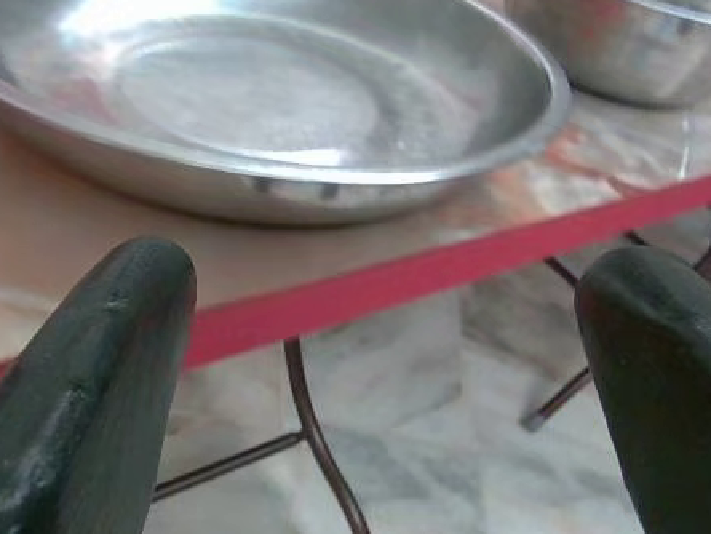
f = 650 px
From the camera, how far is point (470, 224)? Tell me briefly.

It's roughly 7.2 inches from the lens.

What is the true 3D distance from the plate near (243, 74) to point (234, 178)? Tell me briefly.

4.2 inches or so.

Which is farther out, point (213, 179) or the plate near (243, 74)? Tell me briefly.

The farther one is the plate near (243, 74).

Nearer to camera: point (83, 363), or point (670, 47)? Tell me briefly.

Point (83, 363), it seems.

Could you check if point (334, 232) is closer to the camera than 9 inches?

yes

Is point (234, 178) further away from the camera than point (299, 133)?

no

